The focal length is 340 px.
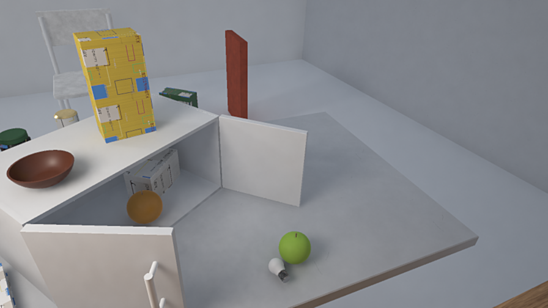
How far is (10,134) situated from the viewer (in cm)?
76.1

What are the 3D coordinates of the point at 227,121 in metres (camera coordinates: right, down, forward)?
(-0.102, -0.070, 0.750)

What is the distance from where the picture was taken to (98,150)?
618 mm

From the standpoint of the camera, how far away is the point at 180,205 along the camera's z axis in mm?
787

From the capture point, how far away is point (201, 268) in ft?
2.14

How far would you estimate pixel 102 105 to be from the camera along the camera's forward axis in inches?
23.72

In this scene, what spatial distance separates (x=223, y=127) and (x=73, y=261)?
1.271 feet

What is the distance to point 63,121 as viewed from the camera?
86.1cm

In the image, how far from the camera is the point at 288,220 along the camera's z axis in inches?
30.24

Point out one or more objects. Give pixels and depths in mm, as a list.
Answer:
- bulb (279, 269): 628 mm
- box (153, 173): 758 mm
- bowl (41, 168): 554 mm

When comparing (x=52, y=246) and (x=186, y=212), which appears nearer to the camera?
(x=52, y=246)

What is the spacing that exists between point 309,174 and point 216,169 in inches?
9.81

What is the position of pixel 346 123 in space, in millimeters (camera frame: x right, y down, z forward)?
(601, -251, 2859)

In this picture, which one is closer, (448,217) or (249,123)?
(249,123)

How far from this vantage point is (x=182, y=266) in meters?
0.65

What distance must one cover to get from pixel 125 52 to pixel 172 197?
0.35 m

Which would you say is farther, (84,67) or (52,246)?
(84,67)

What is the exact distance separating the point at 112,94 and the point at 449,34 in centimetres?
256.6
